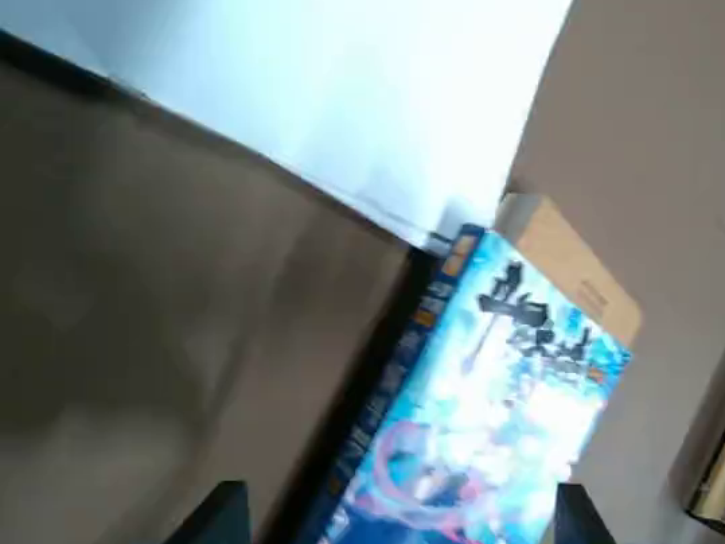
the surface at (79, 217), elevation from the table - 0.000 metres.
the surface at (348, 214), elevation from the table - 0.000 metres.
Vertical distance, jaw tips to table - 0.072 metres.
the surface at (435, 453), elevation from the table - 0.035 metres.
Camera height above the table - 0.168 metres.
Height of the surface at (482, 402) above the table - 0.036 metres.
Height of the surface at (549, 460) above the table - 0.043 metres.
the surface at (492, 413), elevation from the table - 0.037 metres.
